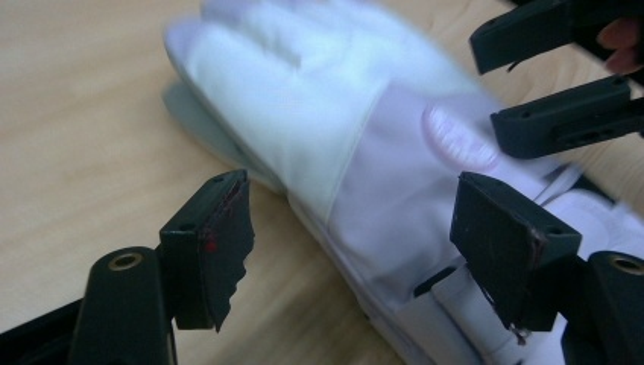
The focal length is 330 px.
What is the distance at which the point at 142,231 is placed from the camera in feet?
0.519

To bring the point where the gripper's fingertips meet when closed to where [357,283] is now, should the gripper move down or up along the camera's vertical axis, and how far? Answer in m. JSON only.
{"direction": "down", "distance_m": 0.025}

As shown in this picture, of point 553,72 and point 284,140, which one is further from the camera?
point 553,72

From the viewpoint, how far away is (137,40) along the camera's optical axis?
23.0cm

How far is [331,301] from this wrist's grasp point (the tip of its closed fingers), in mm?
64

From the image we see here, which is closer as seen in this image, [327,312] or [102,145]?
[327,312]

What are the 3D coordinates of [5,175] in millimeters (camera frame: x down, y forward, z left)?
(-4, 162, 157)

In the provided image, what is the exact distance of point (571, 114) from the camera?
11.4 centimetres

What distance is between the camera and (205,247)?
69 mm

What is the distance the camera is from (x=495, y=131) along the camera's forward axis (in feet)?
0.380

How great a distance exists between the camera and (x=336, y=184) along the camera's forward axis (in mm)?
101

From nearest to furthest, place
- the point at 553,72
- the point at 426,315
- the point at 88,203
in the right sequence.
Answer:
1. the point at 426,315
2. the point at 88,203
3. the point at 553,72

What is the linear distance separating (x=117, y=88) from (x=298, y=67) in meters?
0.146

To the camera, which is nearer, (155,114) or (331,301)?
(331,301)

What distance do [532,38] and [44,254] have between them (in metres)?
0.241

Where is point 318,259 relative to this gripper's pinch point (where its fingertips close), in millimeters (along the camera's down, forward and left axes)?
(31, 52, 12)

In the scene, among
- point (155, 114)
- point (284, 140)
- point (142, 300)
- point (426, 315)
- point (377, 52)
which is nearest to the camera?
point (142, 300)

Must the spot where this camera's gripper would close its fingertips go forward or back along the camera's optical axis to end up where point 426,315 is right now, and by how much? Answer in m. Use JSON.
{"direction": "back", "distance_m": 0.026}

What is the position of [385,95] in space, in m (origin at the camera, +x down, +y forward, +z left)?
(-0.028, 0.106, -0.020)

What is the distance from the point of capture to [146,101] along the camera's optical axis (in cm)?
20.2

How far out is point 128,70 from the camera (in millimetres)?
213

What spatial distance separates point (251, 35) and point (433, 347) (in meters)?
0.131

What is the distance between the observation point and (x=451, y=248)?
95 mm

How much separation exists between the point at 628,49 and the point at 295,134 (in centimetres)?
14.8

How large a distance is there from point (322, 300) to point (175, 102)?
133mm

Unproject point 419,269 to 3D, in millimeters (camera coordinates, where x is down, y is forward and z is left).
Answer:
(25, 95, -28)

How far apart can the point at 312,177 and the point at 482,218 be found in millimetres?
50
